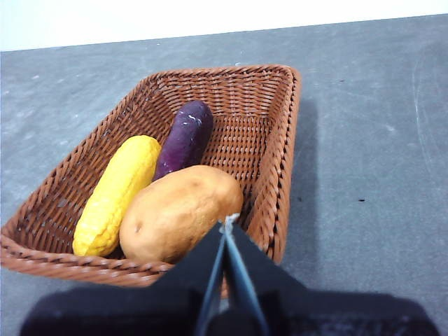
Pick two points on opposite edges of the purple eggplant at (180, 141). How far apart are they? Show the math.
True span ≈ 4.0 cm
Edges: (167, 136), (203, 151)
Span in pixels = √((203 − 167)² + (151 − 136)²) = 39 px
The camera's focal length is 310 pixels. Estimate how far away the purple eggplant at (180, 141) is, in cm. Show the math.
Depth = focal length × true span ÷ span in pixels = 310 × 4.0 ÷ 39 = 31.8 cm
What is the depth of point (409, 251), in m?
0.234
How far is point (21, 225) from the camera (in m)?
0.223
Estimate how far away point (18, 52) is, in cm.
79.4
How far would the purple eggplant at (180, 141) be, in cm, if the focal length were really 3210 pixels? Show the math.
Depth = focal length × true span ÷ span in pixels = 3210 × 4.0 ÷ 39 = 329.2 cm
